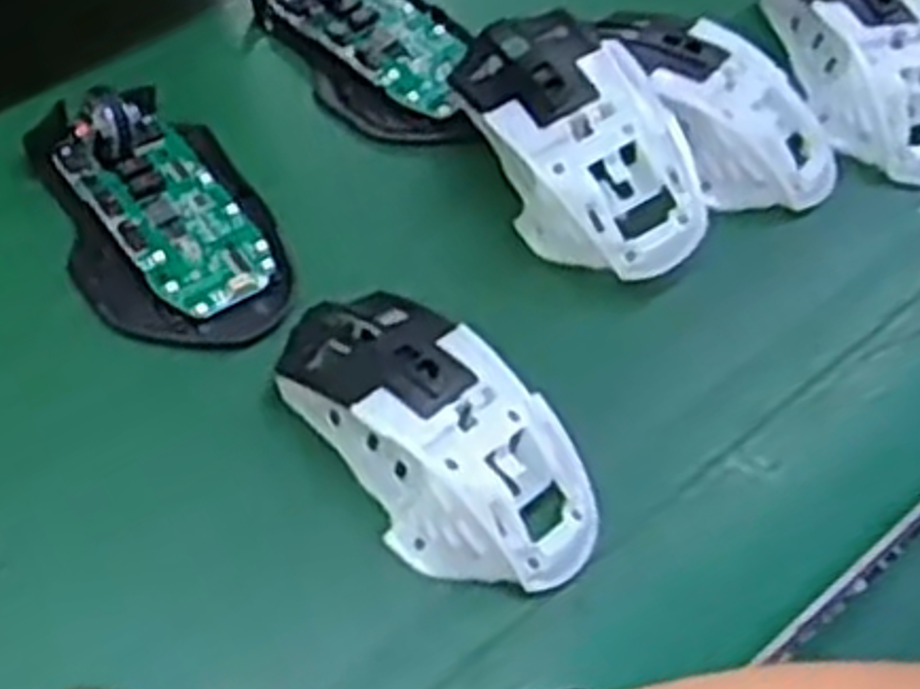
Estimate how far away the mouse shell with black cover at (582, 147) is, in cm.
52.1
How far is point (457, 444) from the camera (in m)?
0.431
